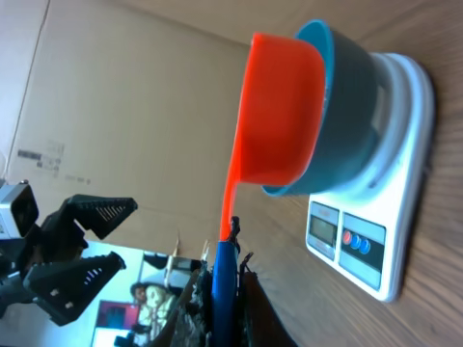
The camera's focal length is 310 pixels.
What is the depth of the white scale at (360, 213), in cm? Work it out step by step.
True size: about 21.3 cm
Edge pixels: (347, 277), (394, 54)
Size in the image = sqrt((394 - 347)^2 + (277 - 54)^2) = 228 px
Distance = focal length * true size / size in the image = 310 * 21.3 / 228 = 29.0 cm
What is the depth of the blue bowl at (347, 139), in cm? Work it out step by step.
True size: about 12.8 cm
Edge pixels: (314, 192), (347, 39)
Size in the image = sqrt((347 - 314)^2 + (192 - 39)^2) = 157 px
Distance = focal length * true size / size in the image = 310 * 12.8 / 157 = 25.3 cm
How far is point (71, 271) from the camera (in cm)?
29.1
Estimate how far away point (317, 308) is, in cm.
36.7
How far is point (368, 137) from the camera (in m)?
0.249
